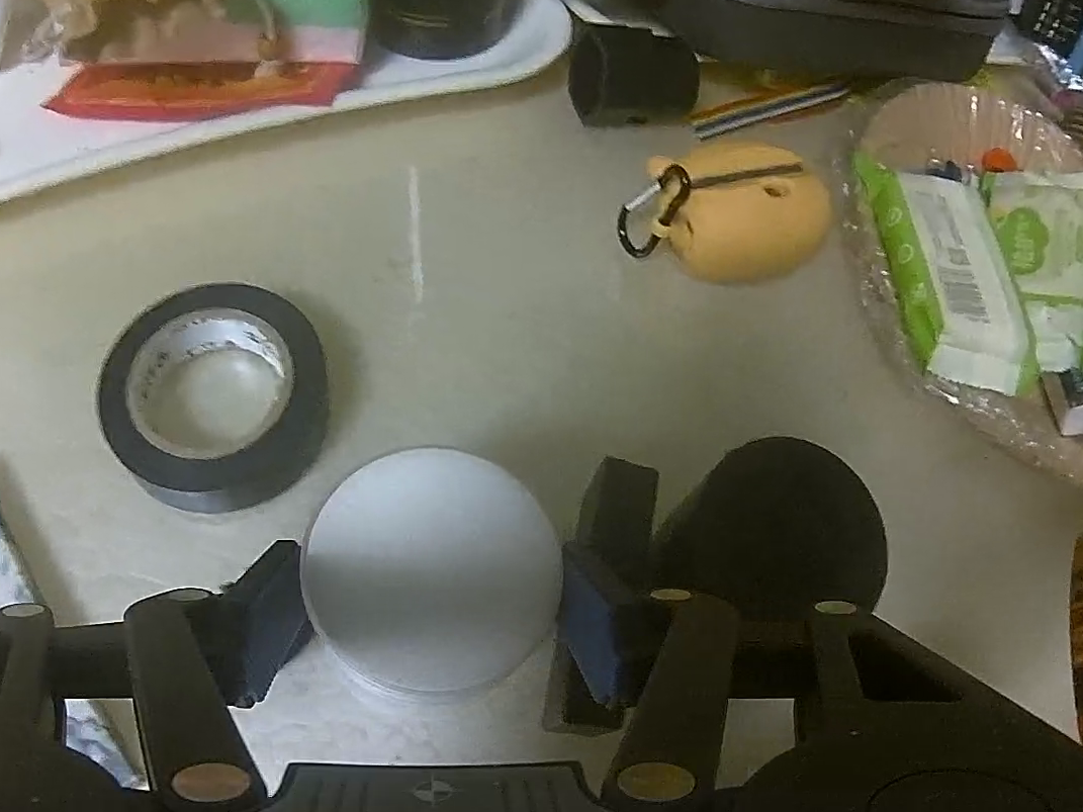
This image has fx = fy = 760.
**Question:** I'd like the distance from the camera to the desk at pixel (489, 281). Use cm. Number only.
**Answer:** 26.1

**Question:** Determine the physical width of the white puck. Use cm. Number only.
**Answer:** 4.9

**Question:** Which is closer to where the photo was taken from, the white puck or the black round lid?
**Answer:** white puck

**Question:** What's the distance between the white tray at pixel (81, 159) and the desk? Use cm. Number only.
**Answer:** 16.7

